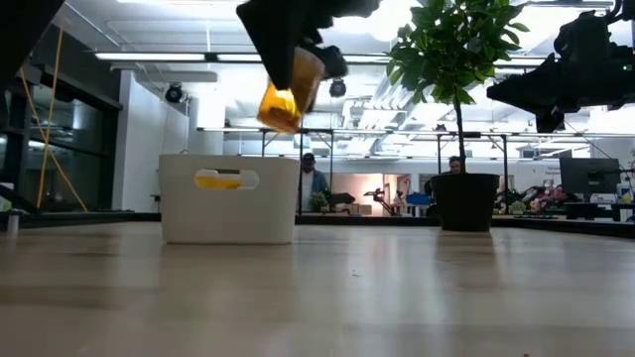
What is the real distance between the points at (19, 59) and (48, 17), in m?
0.061
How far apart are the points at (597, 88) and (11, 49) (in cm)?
68.1
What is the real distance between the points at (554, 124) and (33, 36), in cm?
67.9
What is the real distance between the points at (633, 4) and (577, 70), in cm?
16.1
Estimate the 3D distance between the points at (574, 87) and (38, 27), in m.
0.634
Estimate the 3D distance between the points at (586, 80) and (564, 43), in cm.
11.5
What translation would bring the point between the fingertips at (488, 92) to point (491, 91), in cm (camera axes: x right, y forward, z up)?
0.1, -0.6, 0.0
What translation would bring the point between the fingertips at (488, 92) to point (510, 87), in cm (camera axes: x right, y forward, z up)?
1.8, -2.0, 0.1
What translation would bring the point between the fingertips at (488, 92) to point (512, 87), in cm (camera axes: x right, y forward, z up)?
2.0, -2.1, 0.1
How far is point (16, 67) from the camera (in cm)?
38.7
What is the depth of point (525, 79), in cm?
41.7
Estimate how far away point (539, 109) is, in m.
0.423
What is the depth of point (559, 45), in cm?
43.7
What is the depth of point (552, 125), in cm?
45.7
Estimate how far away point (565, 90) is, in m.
0.384
